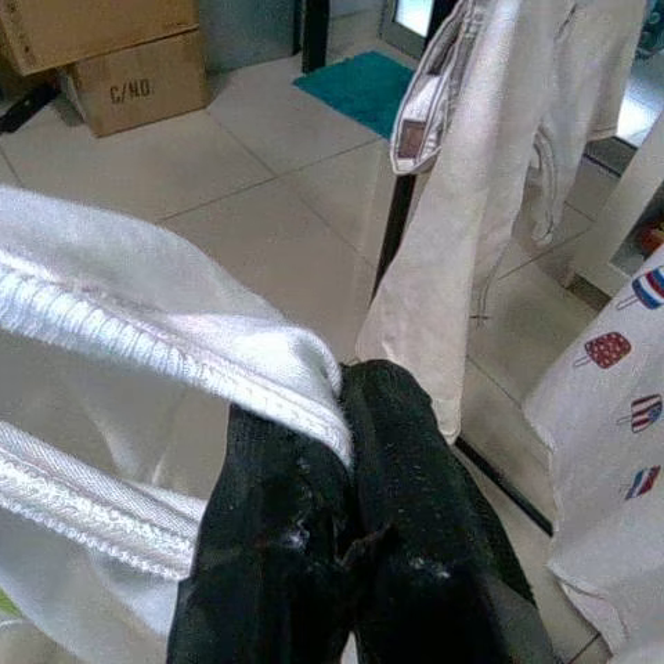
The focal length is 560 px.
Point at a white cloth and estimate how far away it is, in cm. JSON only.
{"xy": [534, 69], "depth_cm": 33.6}
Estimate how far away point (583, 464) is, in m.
0.612
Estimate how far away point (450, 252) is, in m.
0.348
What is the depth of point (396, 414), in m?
0.072
